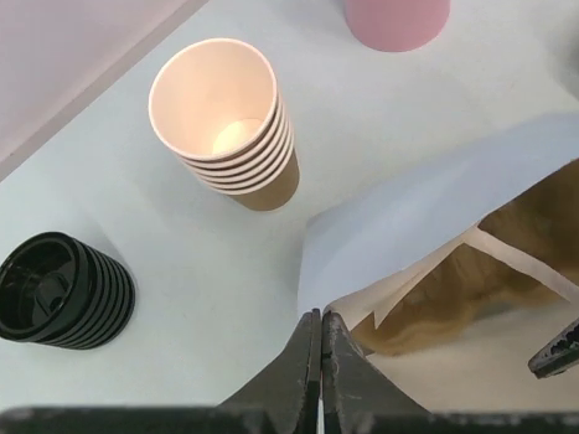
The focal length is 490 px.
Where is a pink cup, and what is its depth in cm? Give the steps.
Pixel: (398, 3)
Opposite edges: (345, 7), (449, 7)
Span in pixels = 449 - 345 = 104 px
True span ≈ 9.7 cm
Distance from the camera = focal length × true span / span in pixels = 490 × 9.7 / 104 = 45.7 cm
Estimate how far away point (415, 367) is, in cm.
39.9
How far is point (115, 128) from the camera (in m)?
0.50
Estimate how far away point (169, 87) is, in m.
0.34
